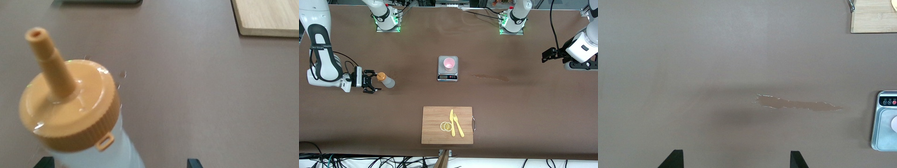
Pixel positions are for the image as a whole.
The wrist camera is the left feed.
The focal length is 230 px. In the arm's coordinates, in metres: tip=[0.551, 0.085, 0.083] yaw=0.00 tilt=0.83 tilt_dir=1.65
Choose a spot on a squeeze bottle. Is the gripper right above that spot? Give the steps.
Squeeze bottle: pixel (87, 138)
Where the gripper would land: (123, 163)
Error right in the image ≈ -0.010 m
Error up in the image ≈ -0.008 m (measured parallel to the ground, though from here the point appears above the landing spot)
Image right, in the arm's axes = (cos(yaw), sin(yaw)) = (cos(0.00), sin(0.00)) = (1.000, 0.000)
Image up, in the arm's axes = (-sin(yaw), cos(yaw)) = (0.000, 1.000)
Move = error right × image right + error up × image up = -0.010 × (1.000, 0.000) + (-0.008) × (0.000, 1.000) = (-0.010, -0.008) m
Target = tip + move = (0.551, 0.085) + (-0.010, -0.008) = (0.541, 0.077) m
Distance to move = √((-0.010)² + (-0.008)²) = 0.013 m
Lined up (within 0.02 m)? 0.013 < 0.02, so yes
